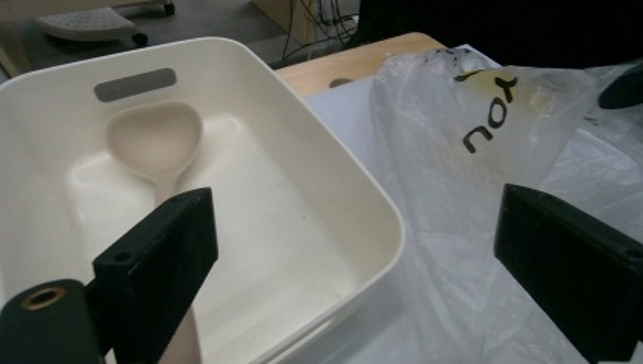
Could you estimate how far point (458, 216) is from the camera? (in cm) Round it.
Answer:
Estimated at 33 cm.
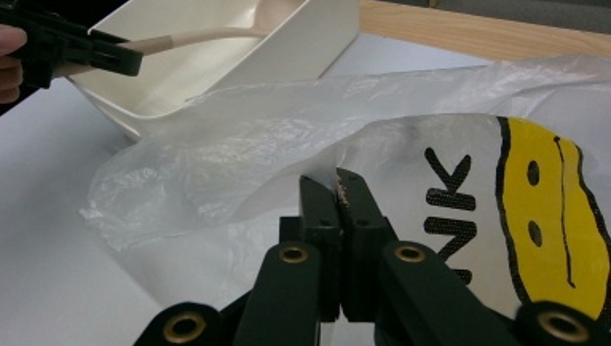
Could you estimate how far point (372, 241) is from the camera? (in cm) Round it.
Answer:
Estimated at 8 cm.
